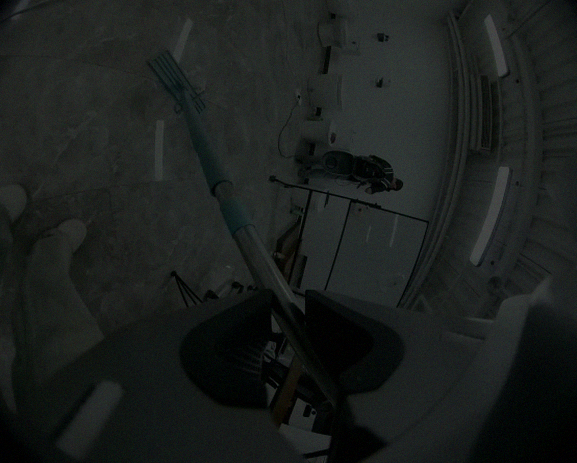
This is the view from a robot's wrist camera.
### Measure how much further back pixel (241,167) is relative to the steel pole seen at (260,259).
Something like 0.9 metres.

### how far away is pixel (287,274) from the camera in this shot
Roughly 2.5 metres from the viewpoint.

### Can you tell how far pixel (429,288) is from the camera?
Depth: 2.4 metres.

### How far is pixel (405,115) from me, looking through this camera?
Maybe 1.9 metres.

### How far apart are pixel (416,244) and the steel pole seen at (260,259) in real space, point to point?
I'd say 1.9 metres.

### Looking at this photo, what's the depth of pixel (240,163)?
Maybe 1.0 metres.

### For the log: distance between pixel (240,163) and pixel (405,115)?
Close to 2.9 metres.

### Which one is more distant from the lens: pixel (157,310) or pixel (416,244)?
Pixel (416,244) is more distant.

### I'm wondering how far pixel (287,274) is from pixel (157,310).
Roughly 2.0 metres in a straight line.

